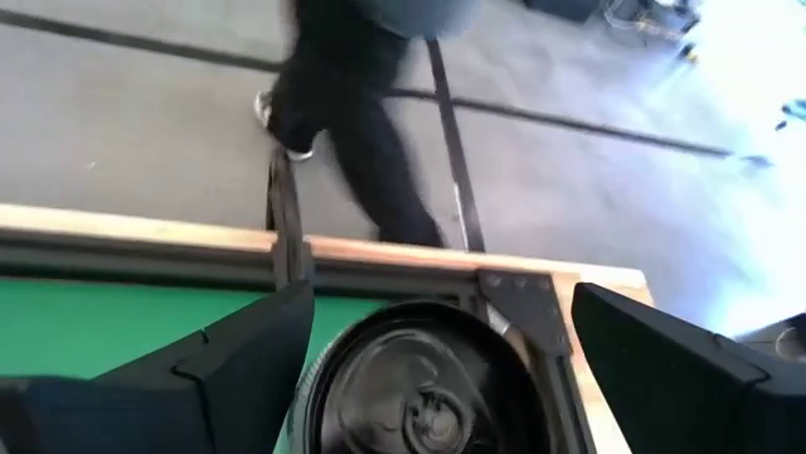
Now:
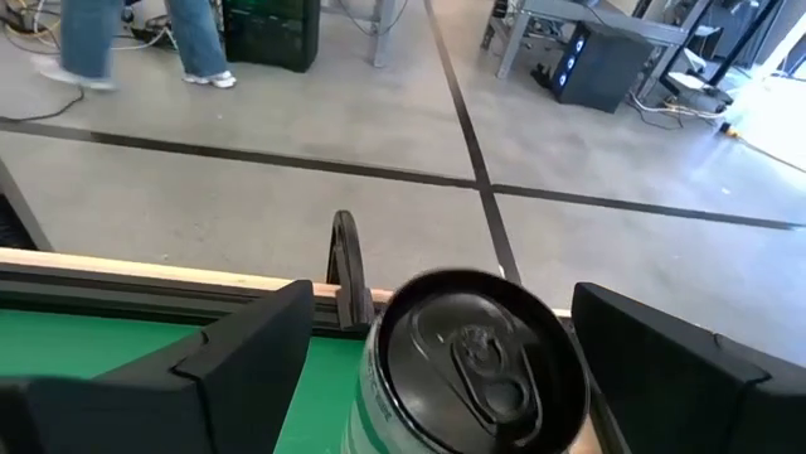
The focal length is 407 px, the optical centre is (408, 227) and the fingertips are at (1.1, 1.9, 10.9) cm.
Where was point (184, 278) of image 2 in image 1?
[103, 230]
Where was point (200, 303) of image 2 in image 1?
[118, 260]
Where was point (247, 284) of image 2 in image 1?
[170, 235]
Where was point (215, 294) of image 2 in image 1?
[135, 249]
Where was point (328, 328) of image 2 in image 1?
[262, 286]
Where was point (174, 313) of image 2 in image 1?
[88, 272]
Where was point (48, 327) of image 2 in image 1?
out of view
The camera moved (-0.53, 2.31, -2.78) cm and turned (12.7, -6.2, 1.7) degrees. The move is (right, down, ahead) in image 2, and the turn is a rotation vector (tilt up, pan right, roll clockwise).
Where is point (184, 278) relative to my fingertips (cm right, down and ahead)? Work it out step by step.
In image 1: (103, 230)
Lens distortion: small
Without the rotation = (103, 230) rotated by (-12.7, 6.2, -1.7) degrees = (161, 327)
Shift in y = 327 - 278 = 49 px
Pixels from centre = 327 - 227 = 100 px
Depth = (focal length * move down - pixels from centre * move ahead) / shift = (407 * 2.31 - 100 * (-2.78)) / 49 = (940.17 - (-278)) / 49 = 1218.17 / 49 = 24.9 cm
Right of the camera = (x - centre x) * depth / focal length = (184 - 408) * 24.9 / 407 = -13.7 cm
Down from the camera = (y - centre y) * depth / focal length = (278 - 227) * 24.9 / 407 = 3.1 cm
Offset = (right, down, depth) - fingertips = (-13.7, 3.1, 24.9) - (1.1, 1.9, 10.9) = (-14.8, 1.2, 14.0) cm
Is that point where the fingertips would close? no
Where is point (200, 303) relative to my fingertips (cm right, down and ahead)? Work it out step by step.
In image 1: (118, 260)
Lens distortion: small
Without the rotation = (118, 260) rotated by (-12.7, 6.2, -1.7) degrees = (171, 356)
Shift in y = 356 - 303 = 53 px
Pixels from centre = 356 - 227 = 129 px
Depth = (focal length * move down - pixels from centre * move ahead) / shift = (407 * 2.31 - 129 * (-2.78)) / 53 = (940.17 - (-358.62)) / 53 = 1298.79 / 53 = 24.5 cm
Right of the camera = (x - centre x) * depth / focal length = (200 - 408) * 24.5 / 407 = -12.5 cm
Down from the camera = (y - centre y) * depth / focal length = (303 - 227) * 24.5 / 407 = 4.6 cm
Offset = (right, down, depth) - fingertips = (-12.5, 4.6, 24.5) - (1.1, 1.9, 10.9) = (-13.6, 2.7, 13.6) cm
Is that point where the fingertips would close? no
